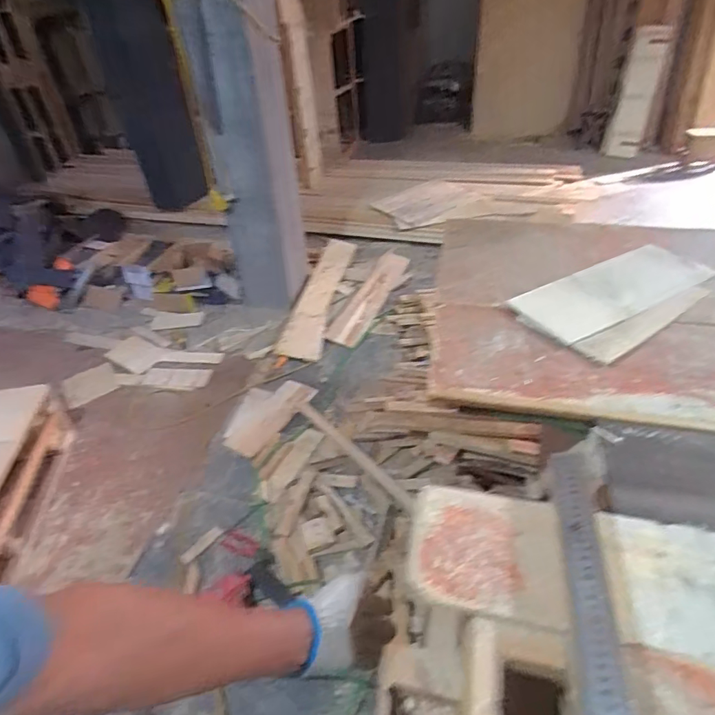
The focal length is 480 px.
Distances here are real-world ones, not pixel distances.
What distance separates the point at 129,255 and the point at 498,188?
6.632ft

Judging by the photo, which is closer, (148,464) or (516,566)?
(516,566)

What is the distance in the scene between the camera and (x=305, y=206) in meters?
2.830

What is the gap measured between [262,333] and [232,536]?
93.9 centimetres

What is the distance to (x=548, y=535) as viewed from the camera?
577mm

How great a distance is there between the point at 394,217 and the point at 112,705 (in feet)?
8.271

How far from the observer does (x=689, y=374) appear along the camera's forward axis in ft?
2.439

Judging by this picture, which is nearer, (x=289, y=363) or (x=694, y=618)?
(x=694, y=618)

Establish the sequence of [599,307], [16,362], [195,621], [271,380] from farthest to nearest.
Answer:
[16,362]
[271,380]
[599,307]
[195,621]

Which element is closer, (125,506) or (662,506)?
(662,506)

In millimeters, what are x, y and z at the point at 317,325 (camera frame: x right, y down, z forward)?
(-178, -144, 2113)

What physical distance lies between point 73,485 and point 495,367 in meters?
1.517

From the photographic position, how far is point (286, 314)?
2265mm

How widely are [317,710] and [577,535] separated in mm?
910

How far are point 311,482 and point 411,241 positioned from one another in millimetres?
1477

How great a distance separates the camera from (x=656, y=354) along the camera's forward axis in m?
0.778

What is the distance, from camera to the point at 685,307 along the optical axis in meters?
0.861

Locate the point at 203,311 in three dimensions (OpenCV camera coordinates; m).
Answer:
(-0.760, -0.228, 2.340)

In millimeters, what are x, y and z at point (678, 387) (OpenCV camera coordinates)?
(470, 43, 726)

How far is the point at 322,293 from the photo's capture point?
2329mm

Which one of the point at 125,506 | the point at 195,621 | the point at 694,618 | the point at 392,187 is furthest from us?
the point at 392,187

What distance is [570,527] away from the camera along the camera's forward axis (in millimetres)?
545

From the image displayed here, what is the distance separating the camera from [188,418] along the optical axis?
1.807 meters
